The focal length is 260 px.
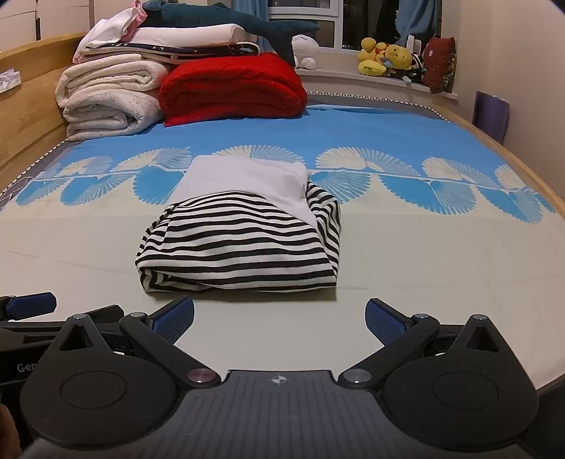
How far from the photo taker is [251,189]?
39.2 cm

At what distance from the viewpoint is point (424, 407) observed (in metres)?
0.042

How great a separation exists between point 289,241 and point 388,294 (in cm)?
15.4

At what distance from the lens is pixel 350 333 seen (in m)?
0.289

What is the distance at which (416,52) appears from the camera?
1344 mm

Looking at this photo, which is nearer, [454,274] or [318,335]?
[318,335]

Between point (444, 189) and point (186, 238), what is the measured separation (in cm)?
58.1

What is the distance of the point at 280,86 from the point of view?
0.844 meters

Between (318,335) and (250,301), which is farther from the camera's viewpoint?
(250,301)

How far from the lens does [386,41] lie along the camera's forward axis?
158.4 centimetres

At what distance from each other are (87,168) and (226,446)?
3.083ft

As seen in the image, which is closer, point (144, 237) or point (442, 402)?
point (442, 402)

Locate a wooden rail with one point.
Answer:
(530,184)

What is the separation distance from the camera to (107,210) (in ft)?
1.627

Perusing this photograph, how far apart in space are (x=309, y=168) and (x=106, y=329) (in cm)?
58.7

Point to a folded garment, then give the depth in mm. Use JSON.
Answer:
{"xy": [240, 247], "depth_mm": 314}

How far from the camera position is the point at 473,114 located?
1.102m

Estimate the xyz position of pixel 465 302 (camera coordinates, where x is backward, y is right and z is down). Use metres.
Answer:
(-0.309, 0.269, 0.093)

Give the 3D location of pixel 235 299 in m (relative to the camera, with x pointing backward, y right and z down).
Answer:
(-0.328, -0.058, 0.079)
